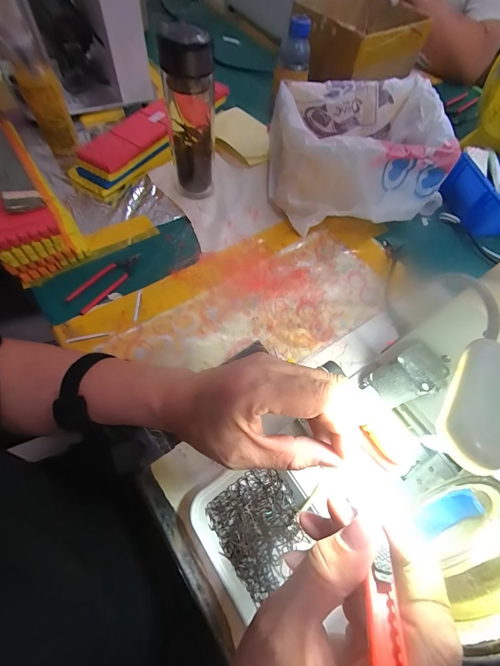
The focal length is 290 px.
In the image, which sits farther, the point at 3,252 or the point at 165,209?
the point at 165,209

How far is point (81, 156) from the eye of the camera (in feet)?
1.738

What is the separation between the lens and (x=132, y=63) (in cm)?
50.6

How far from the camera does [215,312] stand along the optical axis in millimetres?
404

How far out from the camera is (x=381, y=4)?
30.27 inches

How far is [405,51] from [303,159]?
0.662 metres

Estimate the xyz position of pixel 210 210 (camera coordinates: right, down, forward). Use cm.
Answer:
(-6.9, -21.2, 50.3)

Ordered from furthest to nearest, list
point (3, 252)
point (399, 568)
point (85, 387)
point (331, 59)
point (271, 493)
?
point (331, 59) → point (3, 252) → point (271, 493) → point (85, 387) → point (399, 568)

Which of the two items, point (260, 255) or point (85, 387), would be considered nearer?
point (85, 387)

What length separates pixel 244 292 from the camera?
42.0 cm

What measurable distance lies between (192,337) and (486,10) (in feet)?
4.523

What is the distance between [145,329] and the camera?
384 mm

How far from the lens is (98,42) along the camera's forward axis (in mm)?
798

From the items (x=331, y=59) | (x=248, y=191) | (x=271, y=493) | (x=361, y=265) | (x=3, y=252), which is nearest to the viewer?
(x=271, y=493)

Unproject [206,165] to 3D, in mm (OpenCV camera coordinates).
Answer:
(-75, -293, 508)

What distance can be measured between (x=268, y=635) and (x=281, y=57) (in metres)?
0.906

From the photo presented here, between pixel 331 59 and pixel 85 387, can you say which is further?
pixel 331 59

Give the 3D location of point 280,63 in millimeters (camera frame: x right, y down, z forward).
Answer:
(68, -602, 646)

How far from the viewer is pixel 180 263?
0.439m

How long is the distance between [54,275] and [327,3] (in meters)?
0.979

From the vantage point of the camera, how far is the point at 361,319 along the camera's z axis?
16.70 inches

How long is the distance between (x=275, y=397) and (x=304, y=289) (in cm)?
29.2

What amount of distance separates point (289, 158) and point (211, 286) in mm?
222
